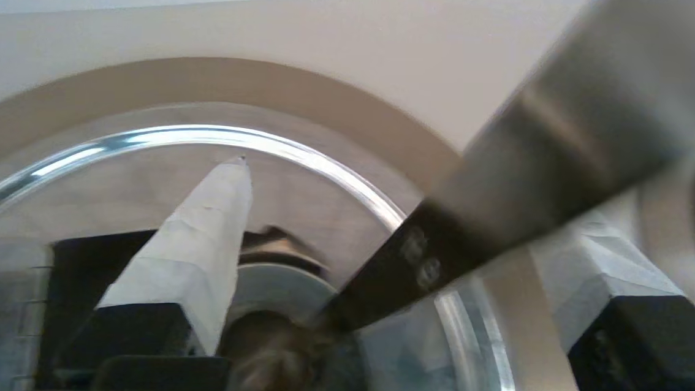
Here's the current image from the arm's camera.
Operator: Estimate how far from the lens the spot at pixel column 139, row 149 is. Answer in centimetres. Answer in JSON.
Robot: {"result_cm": 18}
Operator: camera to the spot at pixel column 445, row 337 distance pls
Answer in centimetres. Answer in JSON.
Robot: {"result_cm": 15}
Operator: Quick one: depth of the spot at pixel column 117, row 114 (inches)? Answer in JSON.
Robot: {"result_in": 7}
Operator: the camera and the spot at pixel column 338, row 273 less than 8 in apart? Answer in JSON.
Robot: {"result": true}
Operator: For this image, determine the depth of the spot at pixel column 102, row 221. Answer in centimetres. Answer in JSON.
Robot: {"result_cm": 16}
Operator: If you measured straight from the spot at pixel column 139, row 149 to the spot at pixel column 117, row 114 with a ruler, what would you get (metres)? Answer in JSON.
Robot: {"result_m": 0.02}
